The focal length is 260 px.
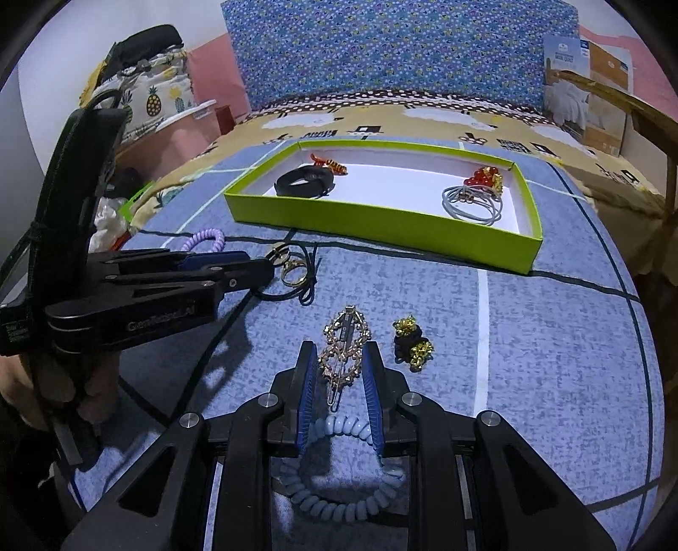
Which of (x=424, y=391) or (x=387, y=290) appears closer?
(x=424, y=391)

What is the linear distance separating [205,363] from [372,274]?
124 millimetres

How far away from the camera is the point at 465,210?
0.209m

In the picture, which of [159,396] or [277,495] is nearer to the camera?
[277,495]

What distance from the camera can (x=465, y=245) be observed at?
0.162m

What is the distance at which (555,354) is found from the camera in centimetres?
11.2

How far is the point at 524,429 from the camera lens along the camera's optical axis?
90 mm

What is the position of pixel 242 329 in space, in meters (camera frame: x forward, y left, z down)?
(0.158, 0.061, 0.028)

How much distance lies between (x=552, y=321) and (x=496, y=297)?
0.148ft

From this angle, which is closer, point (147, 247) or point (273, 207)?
point (273, 207)

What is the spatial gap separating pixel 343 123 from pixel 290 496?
0.892 m

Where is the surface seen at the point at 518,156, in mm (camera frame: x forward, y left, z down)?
(297, -281, -199)

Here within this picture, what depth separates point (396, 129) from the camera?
0.632 m

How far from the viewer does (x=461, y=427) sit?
0.066m

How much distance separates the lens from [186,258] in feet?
0.517

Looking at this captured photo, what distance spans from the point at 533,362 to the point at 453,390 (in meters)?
0.054

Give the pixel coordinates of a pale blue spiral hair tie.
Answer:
(339,462)

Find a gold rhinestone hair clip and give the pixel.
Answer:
(345,352)

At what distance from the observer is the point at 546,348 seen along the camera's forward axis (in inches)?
4.57
